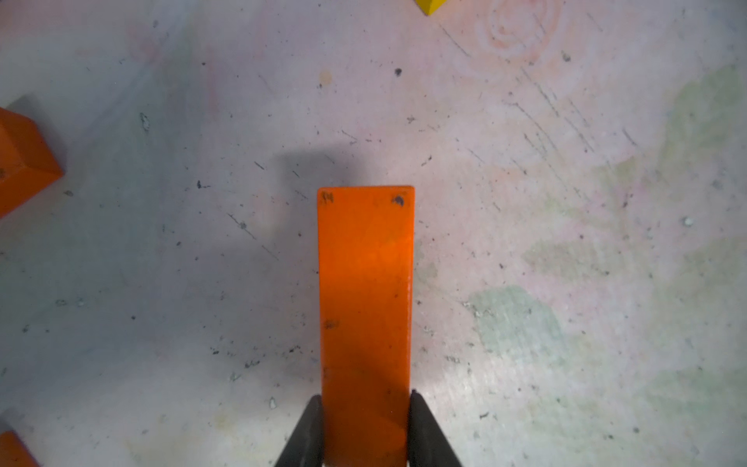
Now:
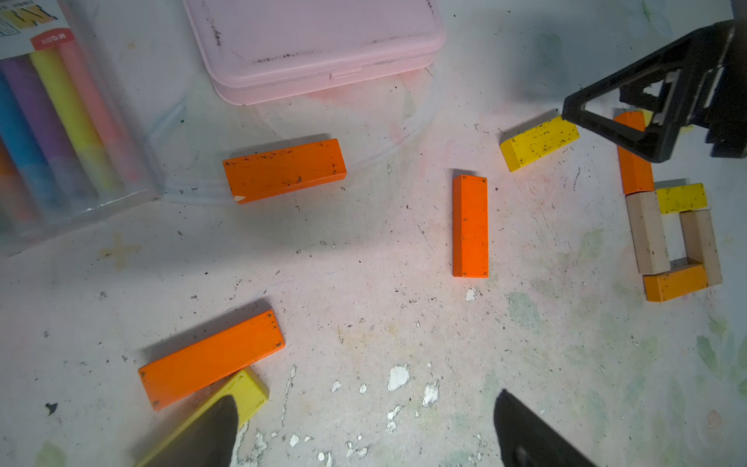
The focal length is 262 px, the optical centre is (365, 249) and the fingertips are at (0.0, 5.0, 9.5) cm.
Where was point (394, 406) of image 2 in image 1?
out of view
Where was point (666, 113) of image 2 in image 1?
out of view
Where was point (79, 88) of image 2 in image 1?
out of view
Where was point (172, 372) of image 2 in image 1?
out of view
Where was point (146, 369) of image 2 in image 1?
out of view
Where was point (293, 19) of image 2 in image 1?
out of view
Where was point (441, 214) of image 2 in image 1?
[273, 176]
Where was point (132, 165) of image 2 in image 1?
out of view
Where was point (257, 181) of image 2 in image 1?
out of view
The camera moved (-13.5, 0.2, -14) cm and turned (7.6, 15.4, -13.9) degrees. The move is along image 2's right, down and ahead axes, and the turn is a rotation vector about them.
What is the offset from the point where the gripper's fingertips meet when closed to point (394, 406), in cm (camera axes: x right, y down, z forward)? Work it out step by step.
Match in image 1: out of view, so can't triangulate
Depth ≈ 22.3 cm
Right of the camera ≈ 2.5 cm
Down from the camera ≈ 12.4 cm
Offset = (right, down, depth) - fingertips = (2.5, 12.4, 22.3) - (0.0, 5.0, 9.5) = (2.5, 7.4, 12.8) cm
Would closing now pinch that exact spot? no
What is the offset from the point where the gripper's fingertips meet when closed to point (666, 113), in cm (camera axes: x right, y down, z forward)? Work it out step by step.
Match in image 1: out of view, so can't triangulate
Depth ≈ 15.4 cm
Right of the camera ≈ 17.7 cm
Down from the camera ≈ -7.5 cm
Offset = (right, down, depth) - fingertips = (17.7, -7.5, 15.4) - (0.0, 5.0, 9.5) = (17.7, -12.5, 5.9) cm
Would closing now pinch that exact spot? no
